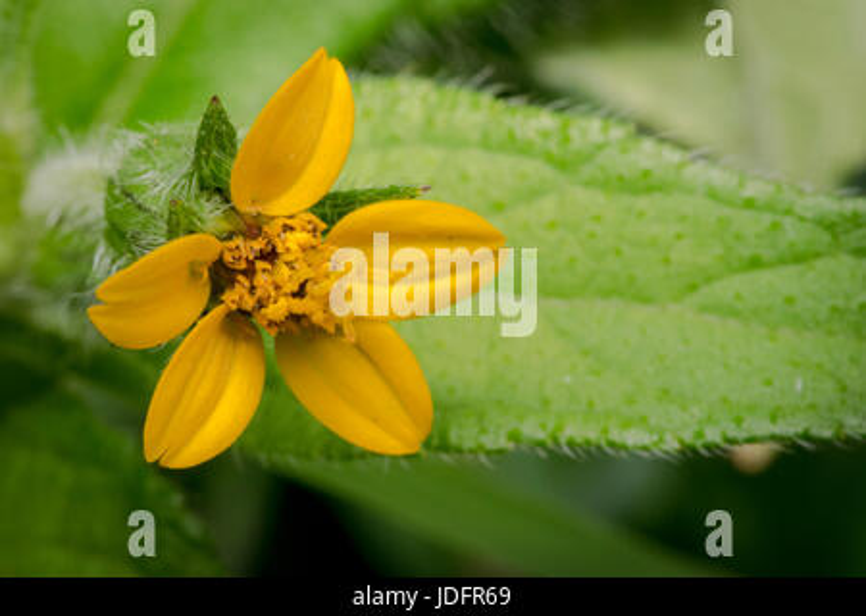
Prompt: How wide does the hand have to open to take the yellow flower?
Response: 2.2 cm

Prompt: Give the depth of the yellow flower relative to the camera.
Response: 8.3 cm

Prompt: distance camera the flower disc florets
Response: 8.2 cm

